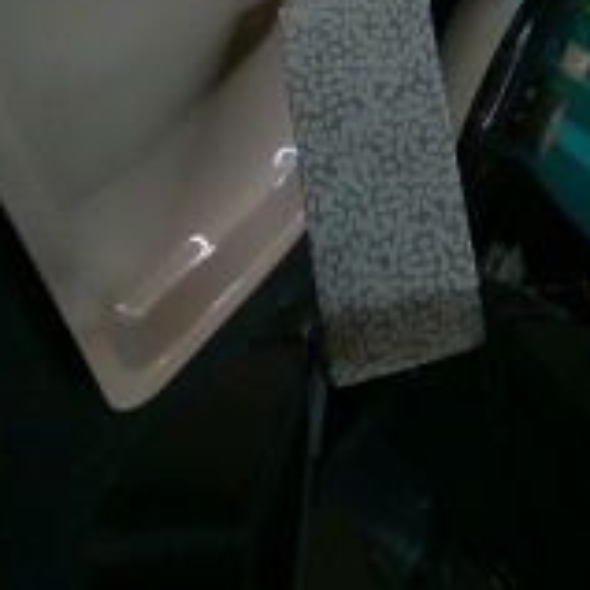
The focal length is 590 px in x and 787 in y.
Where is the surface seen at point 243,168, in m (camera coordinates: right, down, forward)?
(-0.015, -0.028, 0.175)

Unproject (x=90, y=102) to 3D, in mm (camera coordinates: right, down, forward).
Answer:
(-40, -29, 120)

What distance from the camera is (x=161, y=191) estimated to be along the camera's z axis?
5.91 inches

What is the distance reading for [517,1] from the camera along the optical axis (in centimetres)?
22.7

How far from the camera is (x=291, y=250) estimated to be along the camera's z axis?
0.766 feet

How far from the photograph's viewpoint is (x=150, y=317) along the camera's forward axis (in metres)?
0.170

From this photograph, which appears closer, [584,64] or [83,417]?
[83,417]

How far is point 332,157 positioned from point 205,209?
54mm

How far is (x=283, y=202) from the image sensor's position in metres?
0.201

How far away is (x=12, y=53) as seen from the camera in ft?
0.336

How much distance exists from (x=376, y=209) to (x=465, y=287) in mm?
23

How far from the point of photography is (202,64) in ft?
0.460

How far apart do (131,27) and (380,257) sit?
0.203 feet

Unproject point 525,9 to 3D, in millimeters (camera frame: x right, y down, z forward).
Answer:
(96, -90, 229)

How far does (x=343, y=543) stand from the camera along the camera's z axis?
1.332 ft

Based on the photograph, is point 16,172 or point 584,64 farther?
point 584,64

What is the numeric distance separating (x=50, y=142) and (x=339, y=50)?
6.0 cm

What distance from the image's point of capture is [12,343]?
13.8 centimetres

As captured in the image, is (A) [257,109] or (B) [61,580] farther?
(B) [61,580]

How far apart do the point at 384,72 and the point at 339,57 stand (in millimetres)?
10

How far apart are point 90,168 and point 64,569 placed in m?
0.112

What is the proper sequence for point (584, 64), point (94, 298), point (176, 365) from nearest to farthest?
point (94, 298) → point (176, 365) → point (584, 64)

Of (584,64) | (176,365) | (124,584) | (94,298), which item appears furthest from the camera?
(584,64)
